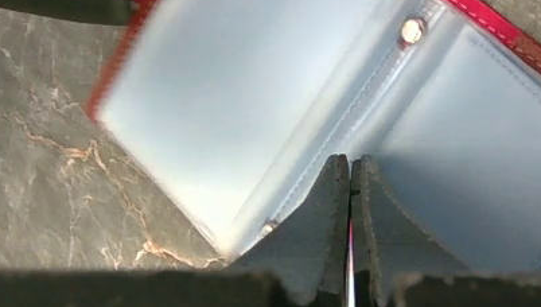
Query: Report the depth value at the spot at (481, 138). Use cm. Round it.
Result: 13 centimetres
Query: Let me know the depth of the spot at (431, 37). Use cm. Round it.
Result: 14 centimetres
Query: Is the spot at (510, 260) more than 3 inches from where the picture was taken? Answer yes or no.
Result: yes
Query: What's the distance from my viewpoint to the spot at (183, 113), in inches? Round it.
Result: 7 inches
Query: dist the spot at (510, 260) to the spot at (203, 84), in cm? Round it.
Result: 10 centimetres
